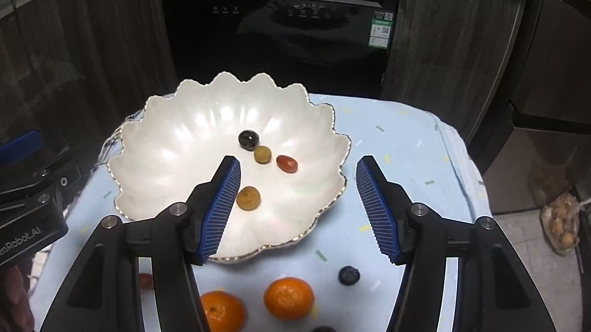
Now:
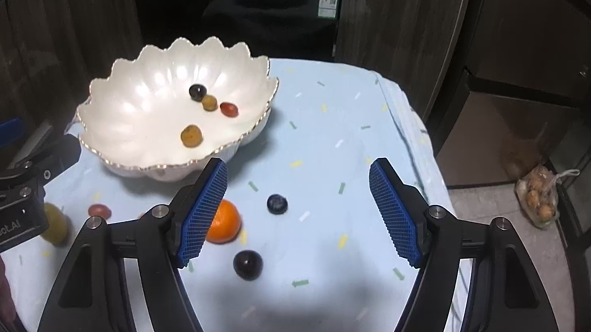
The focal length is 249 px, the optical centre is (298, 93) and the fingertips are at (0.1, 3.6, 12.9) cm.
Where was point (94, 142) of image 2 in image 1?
[129, 204]
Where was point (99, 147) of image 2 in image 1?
[135, 210]
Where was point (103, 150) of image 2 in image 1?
[140, 211]
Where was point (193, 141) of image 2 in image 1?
[251, 205]
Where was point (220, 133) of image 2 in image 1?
[281, 193]
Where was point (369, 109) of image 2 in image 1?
[432, 160]
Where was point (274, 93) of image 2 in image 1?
[346, 156]
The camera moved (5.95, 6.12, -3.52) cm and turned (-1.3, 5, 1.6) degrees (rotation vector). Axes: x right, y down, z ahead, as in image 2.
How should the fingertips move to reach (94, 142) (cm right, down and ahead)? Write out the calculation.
Match in image 1: (129, 204)
Lens distortion: too large to triangulate
Depth ≈ 21.8 cm
Right of the camera ≈ -24.2 cm
Down from the camera ≈ 5.8 cm
Offset = (right, down, depth) - fingertips = (-24.2, 5.8, 21.8) - (0.1, 3.6, 12.9) = (-24.3, 2.2, 8.9) cm
Between the fingers? no
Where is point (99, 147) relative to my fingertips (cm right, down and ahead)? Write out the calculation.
Match in image 1: (135, 210)
Lens distortion: too large to triangulate
Depth ≈ 21.9 cm
Right of the camera ≈ -23.5 cm
Down from the camera ≈ 6.4 cm
Offset = (right, down, depth) - fingertips = (-23.5, 6.4, 21.9) - (0.1, 3.6, 12.9) = (-23.6, 2.8, 9.0) cm
Between the fingers? no
